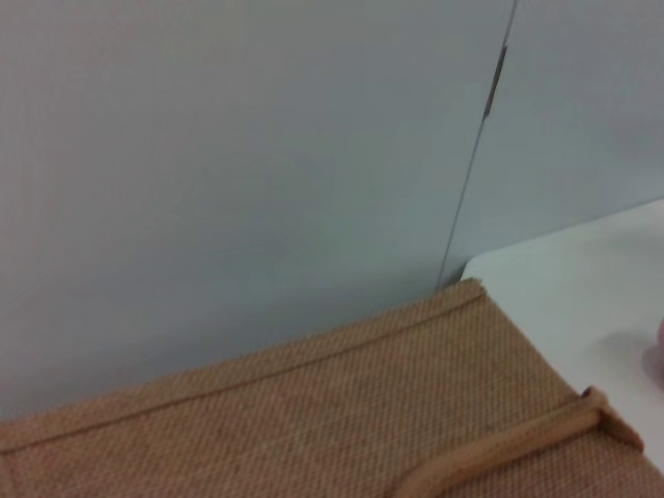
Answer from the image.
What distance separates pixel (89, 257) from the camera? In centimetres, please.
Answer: Its depth is about 28.3 centimetres.
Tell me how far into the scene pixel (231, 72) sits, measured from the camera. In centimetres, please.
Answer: I'd estimate 27.6 centimetres.
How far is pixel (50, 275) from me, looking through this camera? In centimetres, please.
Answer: It's 27.6 centimetres away.
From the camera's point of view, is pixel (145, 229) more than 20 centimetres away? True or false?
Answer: True.
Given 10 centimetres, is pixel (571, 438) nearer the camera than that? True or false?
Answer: False.
